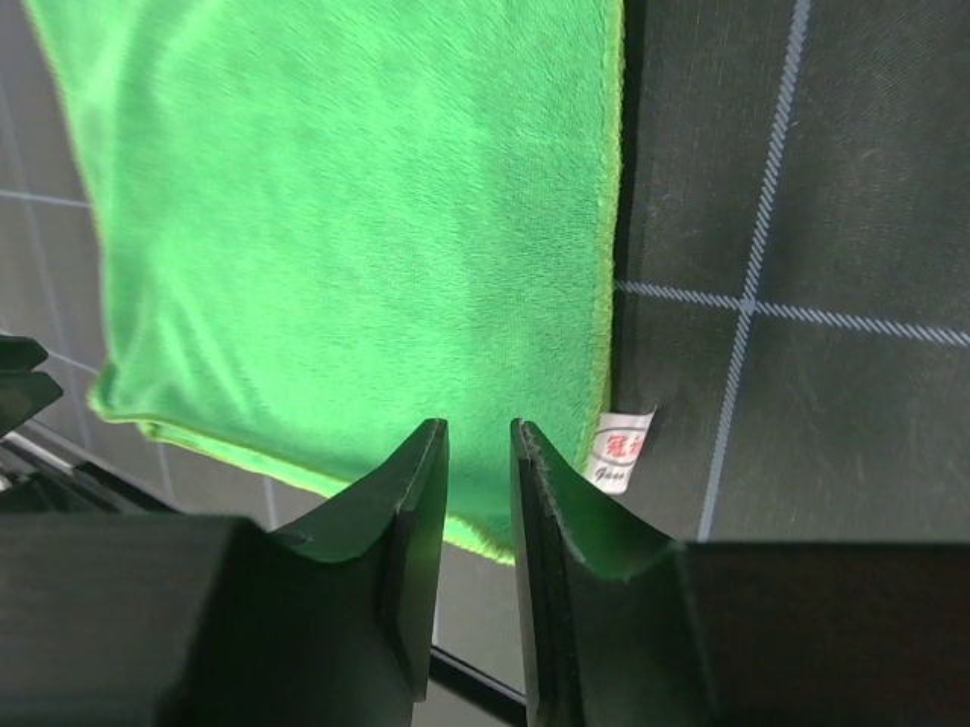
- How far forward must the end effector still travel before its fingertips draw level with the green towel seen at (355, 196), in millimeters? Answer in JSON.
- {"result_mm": 100}
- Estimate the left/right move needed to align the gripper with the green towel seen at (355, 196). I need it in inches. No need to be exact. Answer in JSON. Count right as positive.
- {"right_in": -2}
